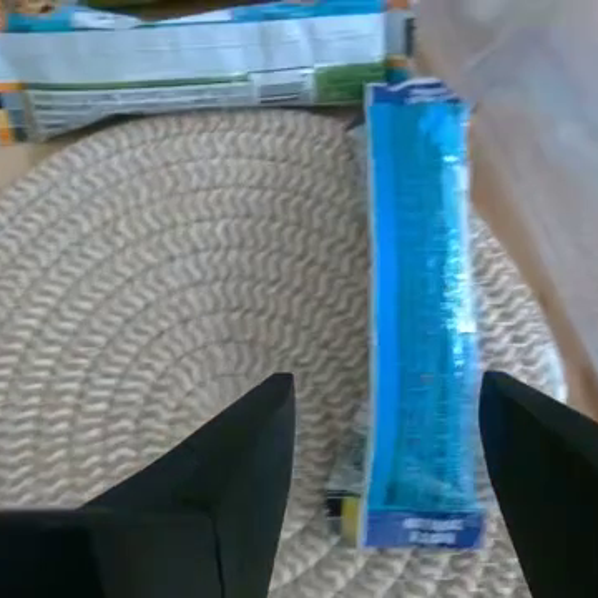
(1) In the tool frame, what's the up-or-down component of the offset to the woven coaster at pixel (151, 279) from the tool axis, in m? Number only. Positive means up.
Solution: 0.005
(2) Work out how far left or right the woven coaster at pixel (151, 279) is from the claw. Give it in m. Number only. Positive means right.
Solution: -0.064
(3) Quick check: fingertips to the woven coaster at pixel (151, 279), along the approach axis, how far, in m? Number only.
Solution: 0.058
